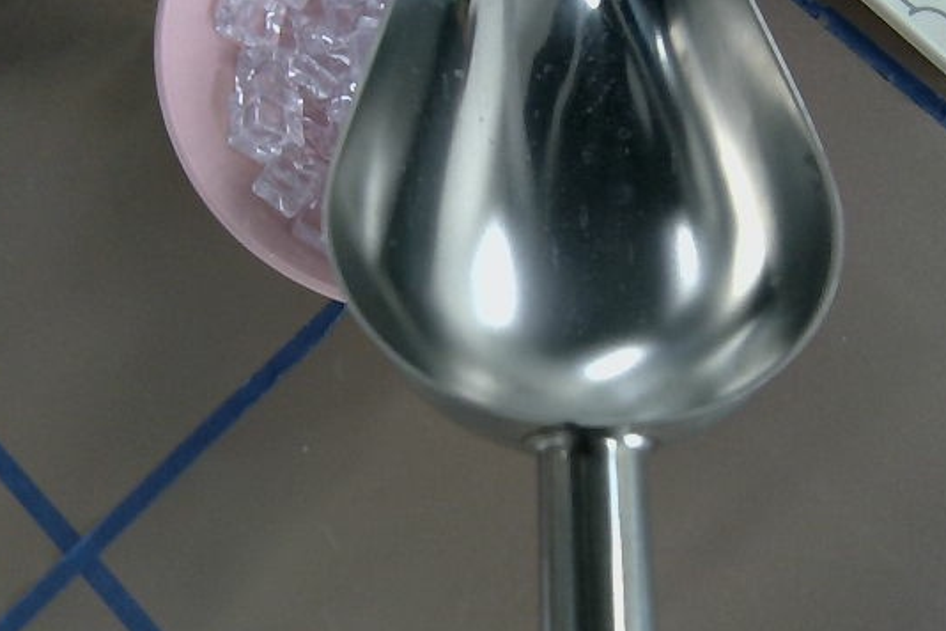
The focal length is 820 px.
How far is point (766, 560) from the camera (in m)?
0.335
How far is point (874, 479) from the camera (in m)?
0.339
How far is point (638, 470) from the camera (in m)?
0.130
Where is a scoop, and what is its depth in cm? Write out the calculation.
Pixel: (583, 217)
Endpoints: (406, 372), (828, 173)
Span in the image = sqrt((828 - 406)^2 + (372 - 173)^2) = 467 px
Physical span ≈ 8.5 cm
Distance = focal length * physical span / span in the image = 820 * 8.5 / 467 = 14.9 cm
